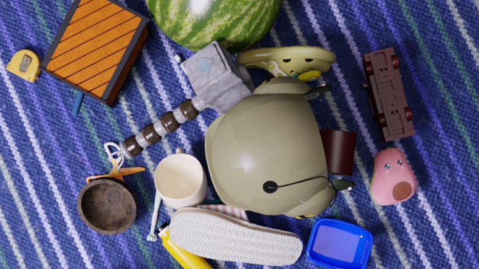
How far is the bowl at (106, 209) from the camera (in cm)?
117.4
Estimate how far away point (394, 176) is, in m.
1.10
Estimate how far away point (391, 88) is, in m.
1.09
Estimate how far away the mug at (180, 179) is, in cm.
114.4
